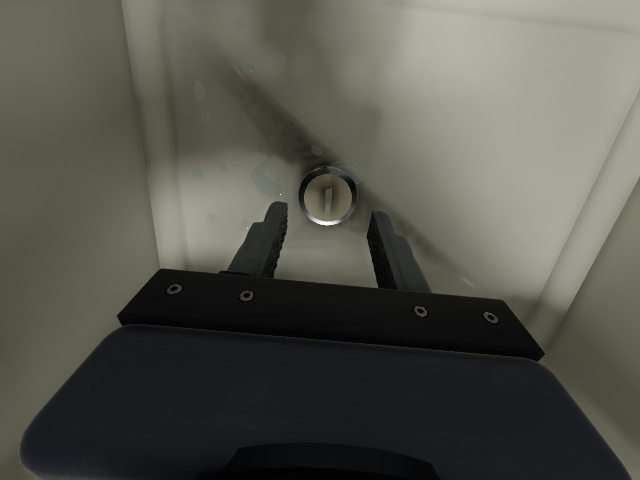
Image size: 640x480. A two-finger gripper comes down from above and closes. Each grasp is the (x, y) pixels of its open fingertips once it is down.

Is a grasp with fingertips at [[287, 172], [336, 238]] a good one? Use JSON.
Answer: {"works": false, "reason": "slips"}

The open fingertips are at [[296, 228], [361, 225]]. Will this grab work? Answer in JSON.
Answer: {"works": false, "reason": "slips"}

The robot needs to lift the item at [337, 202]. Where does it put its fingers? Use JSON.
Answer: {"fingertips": [[293, 199], [361, 194]]}

